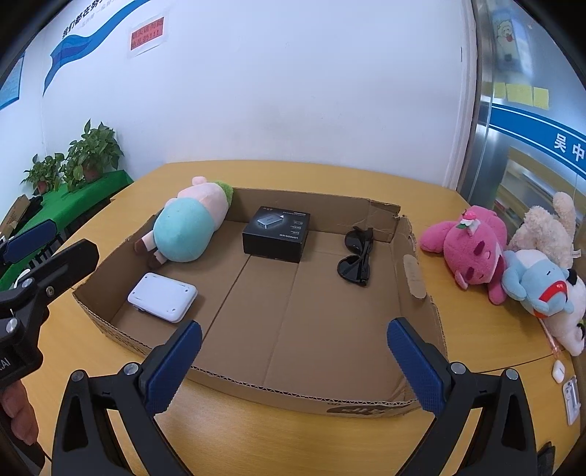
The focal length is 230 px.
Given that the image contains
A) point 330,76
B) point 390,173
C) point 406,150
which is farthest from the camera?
point 390,173

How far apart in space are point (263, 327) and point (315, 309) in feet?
0.242

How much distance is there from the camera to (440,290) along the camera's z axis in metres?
0.328

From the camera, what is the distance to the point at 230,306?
29.6 cm

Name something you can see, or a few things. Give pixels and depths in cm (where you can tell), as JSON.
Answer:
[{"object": "black product box", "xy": [276, 233], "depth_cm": 35.8}, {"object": "beige plush", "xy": [545, 227]}, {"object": "blue plush", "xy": [538, 286]}, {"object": "pink plush", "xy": [472, 248], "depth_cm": 29.2}, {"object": "shallow cardboard box", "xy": [417, 278], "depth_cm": 25.2}]

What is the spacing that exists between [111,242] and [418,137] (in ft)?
3.428

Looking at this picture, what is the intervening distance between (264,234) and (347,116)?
0.628 meters

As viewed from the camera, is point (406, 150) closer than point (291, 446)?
No

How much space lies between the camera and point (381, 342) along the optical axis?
0.255 metres

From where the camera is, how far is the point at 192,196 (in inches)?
13.71

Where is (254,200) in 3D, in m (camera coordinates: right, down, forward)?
(-0.078, -0.106, 0.437)

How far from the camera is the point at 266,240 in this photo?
35.4 centimetres

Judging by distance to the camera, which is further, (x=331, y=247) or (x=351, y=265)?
(x=331, y=247)

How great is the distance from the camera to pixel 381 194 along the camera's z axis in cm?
62.5

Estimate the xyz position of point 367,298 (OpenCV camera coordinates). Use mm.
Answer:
(108, 65, 313)

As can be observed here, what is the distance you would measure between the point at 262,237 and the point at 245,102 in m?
0.674

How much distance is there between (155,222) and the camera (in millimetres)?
336

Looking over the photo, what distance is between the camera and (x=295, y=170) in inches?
29.41
